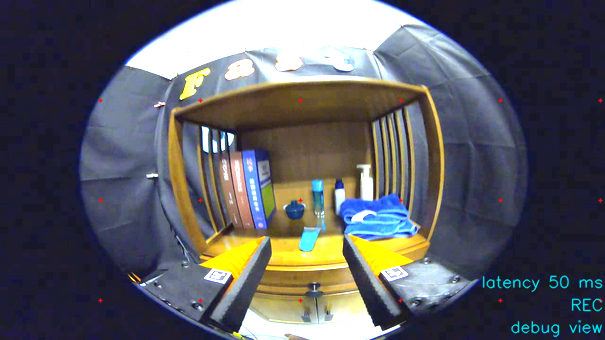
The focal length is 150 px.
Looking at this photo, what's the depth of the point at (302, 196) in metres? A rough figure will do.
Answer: 0.59
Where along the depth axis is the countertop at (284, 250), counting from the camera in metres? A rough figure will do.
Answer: 0.31
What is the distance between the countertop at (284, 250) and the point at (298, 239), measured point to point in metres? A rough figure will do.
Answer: 0.06
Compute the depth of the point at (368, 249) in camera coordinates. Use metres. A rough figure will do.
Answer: 0.10
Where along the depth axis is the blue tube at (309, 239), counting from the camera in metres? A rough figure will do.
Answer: 0.33
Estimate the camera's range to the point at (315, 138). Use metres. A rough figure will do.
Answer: 0.56
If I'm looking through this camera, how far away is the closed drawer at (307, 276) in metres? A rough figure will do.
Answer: 0.24
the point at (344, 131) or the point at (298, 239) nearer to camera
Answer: point at (298, 239)
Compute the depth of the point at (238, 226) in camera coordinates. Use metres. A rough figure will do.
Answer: 0.44
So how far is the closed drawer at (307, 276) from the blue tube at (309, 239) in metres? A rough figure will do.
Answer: 0.10
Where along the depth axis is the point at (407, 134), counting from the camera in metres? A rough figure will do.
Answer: 0.32
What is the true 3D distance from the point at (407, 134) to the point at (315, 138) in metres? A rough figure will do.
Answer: 0.33
